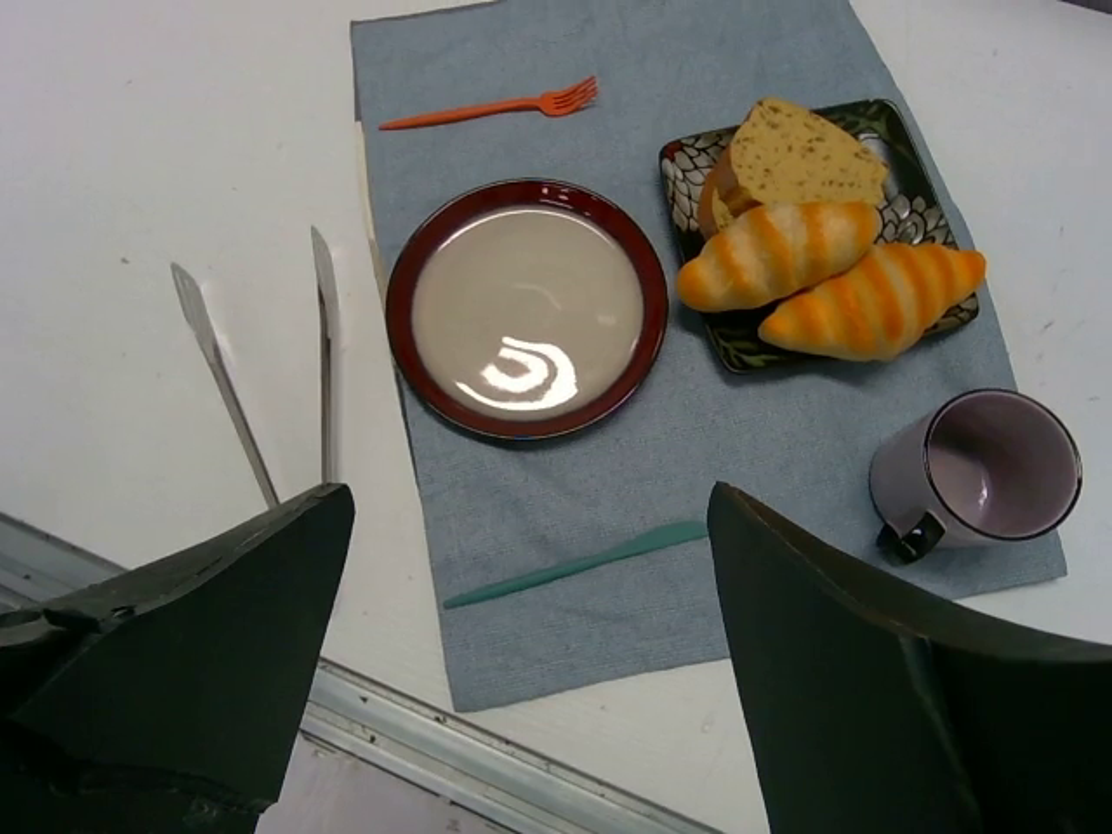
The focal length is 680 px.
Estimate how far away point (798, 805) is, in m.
0.10
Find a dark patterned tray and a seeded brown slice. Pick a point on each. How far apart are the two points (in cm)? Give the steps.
Dark patterned tray: pixel (913, 218), depth ≈ 48.0 cm
Seeded brown slice: pixel (800, 153), depth ≈ 46.0 cm
Offset across the image ≈ 9.5 cm
Depth offset = 48.0 − 46.0 = 2.0 cm
Distance = √(offset across the image² + depth offset²) = √(9.5² + 2.0²) = 9.7 cm
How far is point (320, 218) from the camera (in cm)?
53.6
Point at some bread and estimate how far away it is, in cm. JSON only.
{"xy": [777, 252], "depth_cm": 43.1}
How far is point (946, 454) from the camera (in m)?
0.47
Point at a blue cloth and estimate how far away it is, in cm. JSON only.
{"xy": [522, 469], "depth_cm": 47.5}
